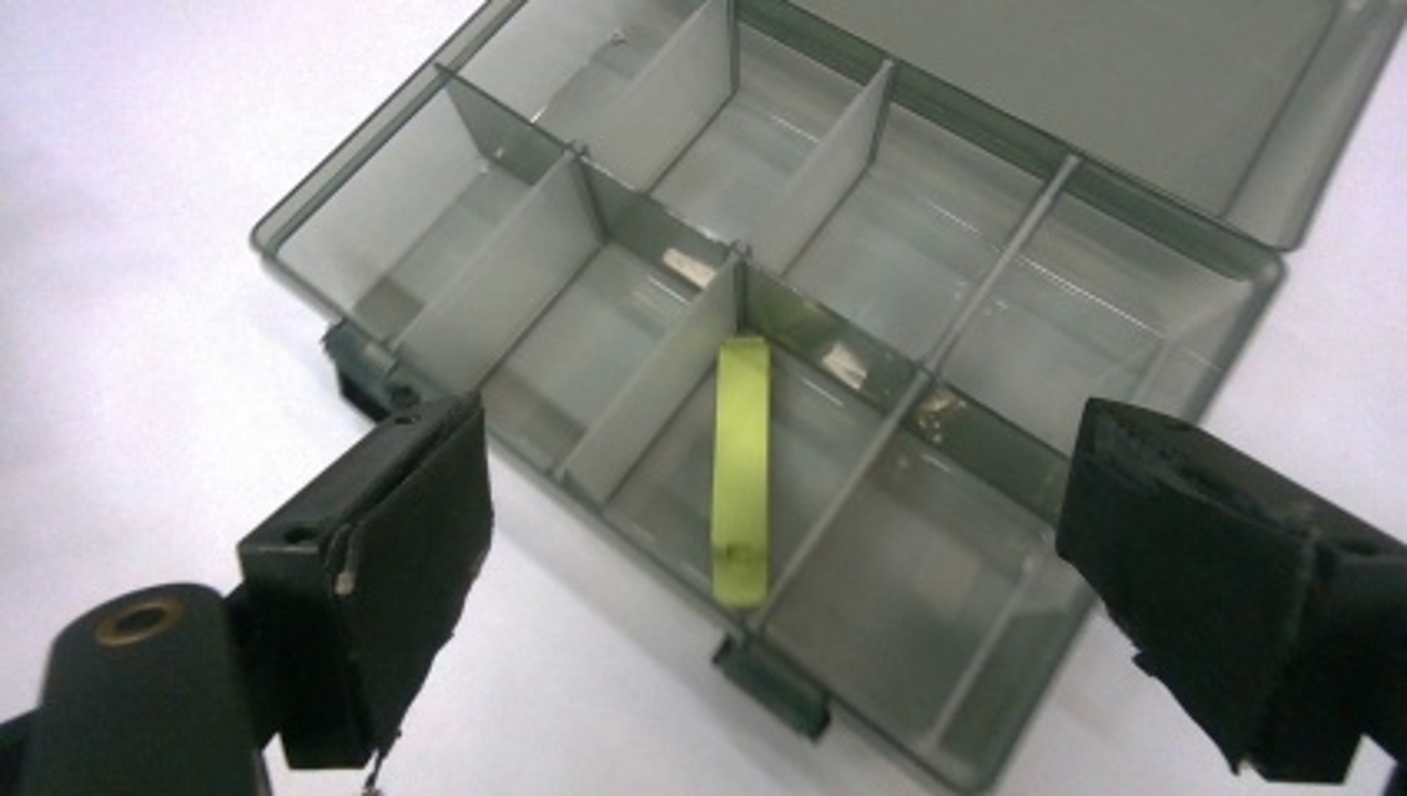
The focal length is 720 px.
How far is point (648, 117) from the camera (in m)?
0.186
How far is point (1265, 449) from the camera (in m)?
0.177
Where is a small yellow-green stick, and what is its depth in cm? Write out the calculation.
Pixel: (744, 356)
Endpoints: (715, 472), (768, 472)
Size in the image = 768 − 715 = 53 px
Physical size ≈ 1.3 cm
Distance = focal length × physical size ÷ size in the image = 720 × 1.3 ÷ 53 = 17.7 cm
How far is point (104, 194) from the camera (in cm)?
22.4
